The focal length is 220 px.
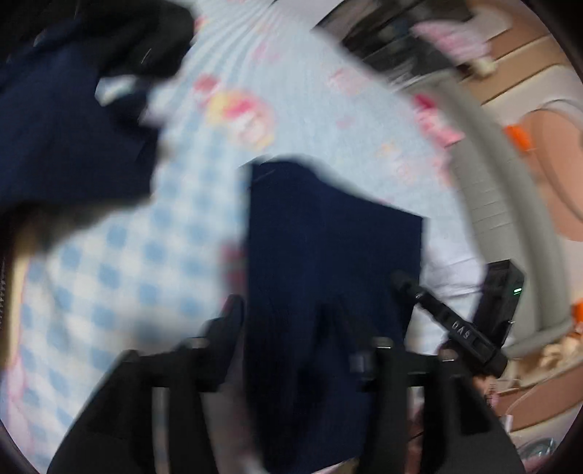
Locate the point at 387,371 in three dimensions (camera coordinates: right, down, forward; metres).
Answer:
(0.032, 0.042, 0.058)

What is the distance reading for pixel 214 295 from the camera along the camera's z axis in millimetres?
149

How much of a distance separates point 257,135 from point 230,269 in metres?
0.161

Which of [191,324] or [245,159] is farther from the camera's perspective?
[245,159]

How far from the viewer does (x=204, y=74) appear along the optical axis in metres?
0.228

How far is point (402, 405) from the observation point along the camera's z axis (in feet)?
0.142

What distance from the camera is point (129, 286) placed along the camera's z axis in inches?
4.52

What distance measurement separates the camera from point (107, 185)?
0.104m

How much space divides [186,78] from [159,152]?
0.455 feet

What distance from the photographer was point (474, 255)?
1.336ft

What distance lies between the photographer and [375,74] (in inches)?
32.46

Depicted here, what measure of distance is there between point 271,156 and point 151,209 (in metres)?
0.143

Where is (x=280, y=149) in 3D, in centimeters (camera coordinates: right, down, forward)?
(-0.8, -10.9, 25.4)

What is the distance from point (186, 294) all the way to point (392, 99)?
39.11 inches

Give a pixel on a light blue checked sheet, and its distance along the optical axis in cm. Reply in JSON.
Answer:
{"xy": [128, 274], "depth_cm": 11.7}

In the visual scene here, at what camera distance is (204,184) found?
175 millimetres

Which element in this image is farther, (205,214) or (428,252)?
(428,252)

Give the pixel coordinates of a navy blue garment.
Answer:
[328, 263]

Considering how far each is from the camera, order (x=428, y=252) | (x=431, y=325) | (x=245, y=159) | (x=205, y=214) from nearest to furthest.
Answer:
(x=205, y=214) < (x=245, y=159) < (x=431, y=325) < (x=428, y=252)
